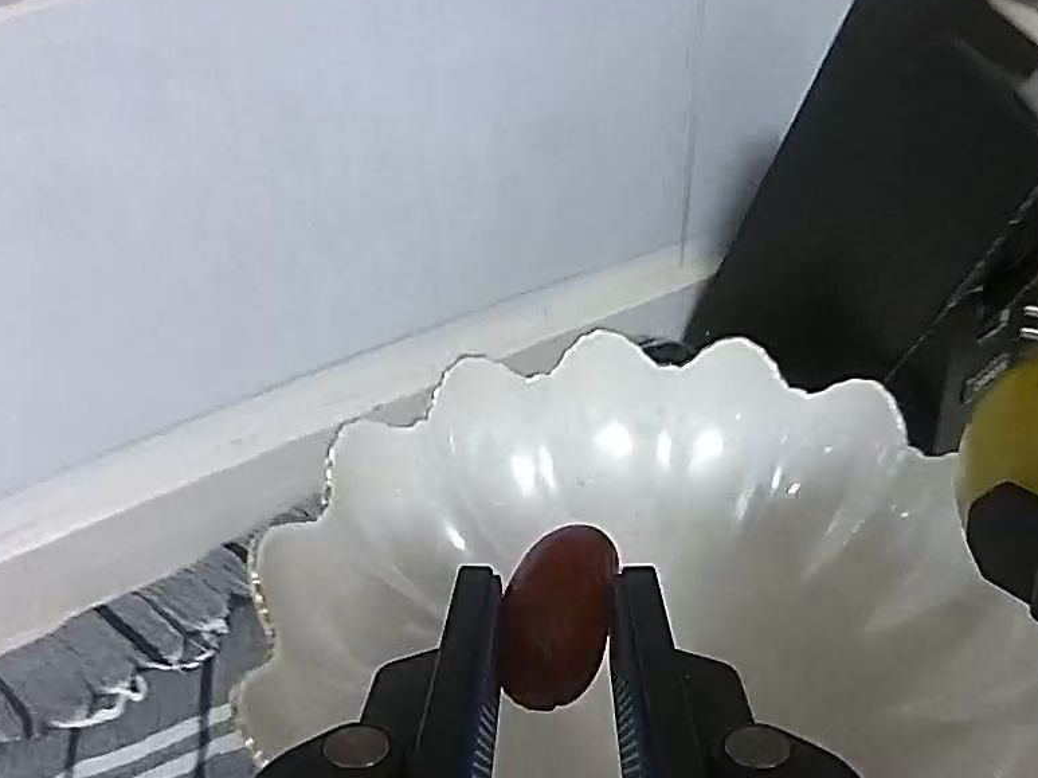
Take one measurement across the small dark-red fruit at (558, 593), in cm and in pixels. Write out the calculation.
Real size ~ 2.9 cm
Opposite edges: (543, 711), (567, 526)
Size in the image = sqrt((567 - 543)**2 + (711 - 526)**2) = 187 px
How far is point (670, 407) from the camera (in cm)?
35.7
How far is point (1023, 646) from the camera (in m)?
0.246
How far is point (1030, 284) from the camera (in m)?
0.290
